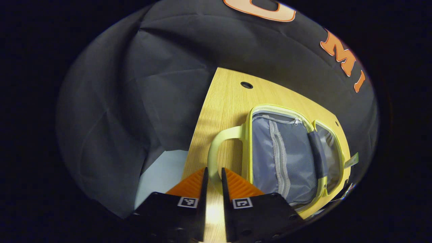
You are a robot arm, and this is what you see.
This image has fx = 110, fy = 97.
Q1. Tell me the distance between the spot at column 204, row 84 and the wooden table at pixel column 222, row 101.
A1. 30 cm

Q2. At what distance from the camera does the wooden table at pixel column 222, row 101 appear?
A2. 34 cm

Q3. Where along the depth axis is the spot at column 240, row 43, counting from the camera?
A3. 33 cm

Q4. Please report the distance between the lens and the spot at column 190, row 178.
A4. 11 cm

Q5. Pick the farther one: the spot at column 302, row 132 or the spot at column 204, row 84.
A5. the spot at column 204, row 84

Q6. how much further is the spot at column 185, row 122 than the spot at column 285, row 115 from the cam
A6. 45 cm

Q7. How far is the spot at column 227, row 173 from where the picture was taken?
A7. 13 cm

